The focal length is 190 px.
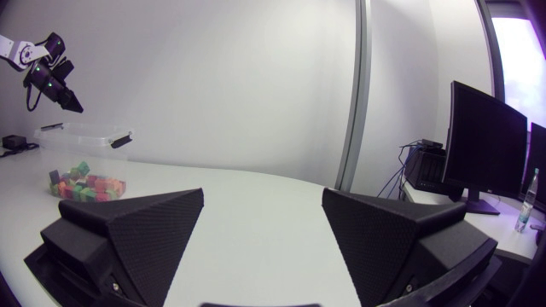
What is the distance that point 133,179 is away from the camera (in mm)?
523

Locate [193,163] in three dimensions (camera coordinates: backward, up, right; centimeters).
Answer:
(-77.1, -8.2, -30.1)

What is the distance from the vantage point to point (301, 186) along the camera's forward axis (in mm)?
710

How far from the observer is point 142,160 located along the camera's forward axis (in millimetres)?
706

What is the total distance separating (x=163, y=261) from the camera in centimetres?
6.4

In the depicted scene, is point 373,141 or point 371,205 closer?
point 371,205

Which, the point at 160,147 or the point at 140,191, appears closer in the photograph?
the point at 140,191

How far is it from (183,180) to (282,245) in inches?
16.08

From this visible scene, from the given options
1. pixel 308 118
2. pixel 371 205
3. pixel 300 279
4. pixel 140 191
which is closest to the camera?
pixel 371 205

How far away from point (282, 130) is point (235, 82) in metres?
0.29

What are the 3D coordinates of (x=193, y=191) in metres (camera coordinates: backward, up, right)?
(-0.098, -0.026, -0.039)

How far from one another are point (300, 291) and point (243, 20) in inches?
35.63

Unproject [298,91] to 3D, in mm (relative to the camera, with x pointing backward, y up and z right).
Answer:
(-840, 233, 147)

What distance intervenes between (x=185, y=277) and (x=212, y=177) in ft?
1.52

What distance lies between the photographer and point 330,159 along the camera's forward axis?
0.96m

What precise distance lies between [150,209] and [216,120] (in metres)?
0.73

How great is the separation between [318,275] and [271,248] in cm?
10.9

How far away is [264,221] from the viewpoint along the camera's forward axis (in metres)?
0.44

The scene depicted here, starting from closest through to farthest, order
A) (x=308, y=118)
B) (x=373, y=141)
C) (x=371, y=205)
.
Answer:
(x=371, y=205) → (x=308, y=118) → (x=373, y=141)

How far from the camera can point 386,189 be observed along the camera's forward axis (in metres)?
1.10

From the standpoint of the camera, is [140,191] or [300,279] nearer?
[300,279]

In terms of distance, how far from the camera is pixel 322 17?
0.80 meters

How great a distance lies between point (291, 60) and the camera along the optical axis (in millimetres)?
802
